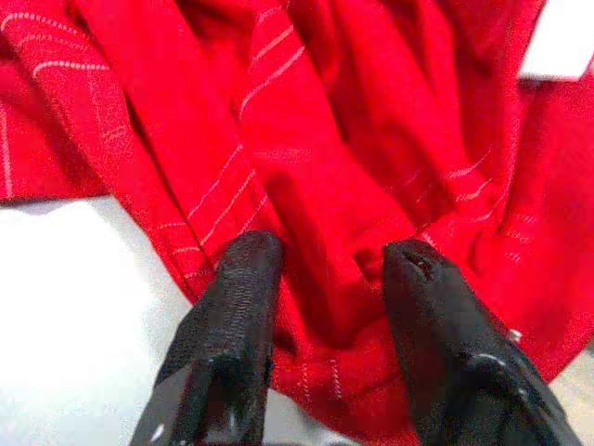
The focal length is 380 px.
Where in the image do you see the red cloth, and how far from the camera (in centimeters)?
[329,268], 9.7 centimeters

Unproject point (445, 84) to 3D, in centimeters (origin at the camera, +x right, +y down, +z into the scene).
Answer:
(4.6, -4.5, 11.5)

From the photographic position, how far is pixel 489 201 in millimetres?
109

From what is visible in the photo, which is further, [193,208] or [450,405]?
[193,208]

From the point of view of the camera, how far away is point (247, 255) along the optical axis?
0.086 m

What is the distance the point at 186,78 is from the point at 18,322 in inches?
3.24

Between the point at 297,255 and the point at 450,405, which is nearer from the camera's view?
the point at 450,405

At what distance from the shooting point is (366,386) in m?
0.091

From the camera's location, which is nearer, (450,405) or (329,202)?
(450,405)

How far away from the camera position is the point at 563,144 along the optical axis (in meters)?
0.114

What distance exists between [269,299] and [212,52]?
8.1 centimetres

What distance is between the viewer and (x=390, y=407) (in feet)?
0.297

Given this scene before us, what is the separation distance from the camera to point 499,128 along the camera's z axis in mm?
110

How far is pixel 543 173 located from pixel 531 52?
3.6 cm

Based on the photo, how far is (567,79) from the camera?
11.0cm

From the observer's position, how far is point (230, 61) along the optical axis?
11.3 centimetres

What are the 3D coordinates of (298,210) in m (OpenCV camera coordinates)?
(0.001, -0.004, 0.102)
